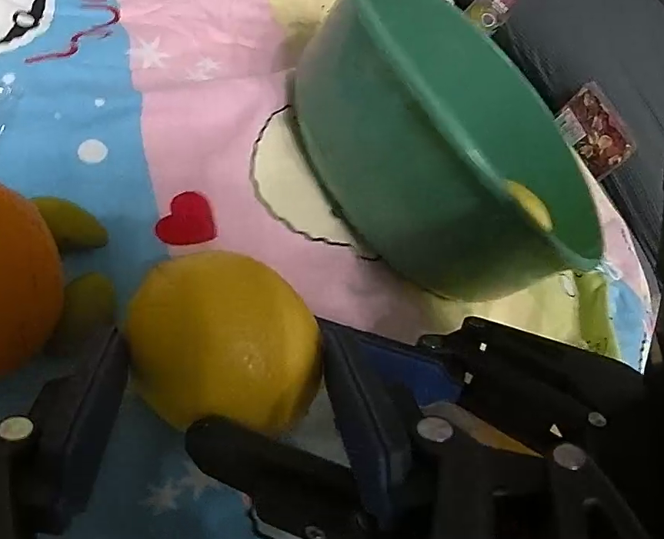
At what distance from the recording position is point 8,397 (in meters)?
0.117

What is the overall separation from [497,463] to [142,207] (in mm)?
157

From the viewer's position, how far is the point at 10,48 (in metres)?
0.175

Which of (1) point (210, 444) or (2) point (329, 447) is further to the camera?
(2) point (329, 447)

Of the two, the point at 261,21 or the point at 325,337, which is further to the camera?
the point at 261,21

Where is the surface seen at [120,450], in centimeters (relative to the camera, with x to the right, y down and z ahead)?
(-6.4, 5.9, 13.1)

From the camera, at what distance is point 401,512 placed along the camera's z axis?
76 millimetres

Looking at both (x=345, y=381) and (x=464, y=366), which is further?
(x=464, y=366)

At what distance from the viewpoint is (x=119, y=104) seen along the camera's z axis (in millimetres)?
187

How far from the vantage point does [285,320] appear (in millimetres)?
120

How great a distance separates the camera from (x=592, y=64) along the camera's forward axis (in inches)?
25.69

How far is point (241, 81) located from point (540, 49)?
682 millimetres

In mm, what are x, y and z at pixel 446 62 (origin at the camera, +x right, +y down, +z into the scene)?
(88, -144, 311)

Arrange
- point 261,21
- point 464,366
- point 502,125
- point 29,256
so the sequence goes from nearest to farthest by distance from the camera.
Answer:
point 29,256, point 464,366, point 261,21, point 502,125

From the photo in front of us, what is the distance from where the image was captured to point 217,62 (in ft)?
0.813

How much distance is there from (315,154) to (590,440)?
166 mm

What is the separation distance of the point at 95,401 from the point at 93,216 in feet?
0.336

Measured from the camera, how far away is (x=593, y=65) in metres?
0.651

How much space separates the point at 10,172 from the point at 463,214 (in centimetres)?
17.8

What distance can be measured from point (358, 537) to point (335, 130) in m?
0.160

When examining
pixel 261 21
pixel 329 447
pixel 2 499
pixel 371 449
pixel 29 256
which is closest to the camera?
pixel 2 499

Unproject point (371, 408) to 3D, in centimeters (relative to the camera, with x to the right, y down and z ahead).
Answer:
(0.9, 2.8, 9.2)

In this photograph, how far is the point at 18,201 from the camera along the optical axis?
10.8cm
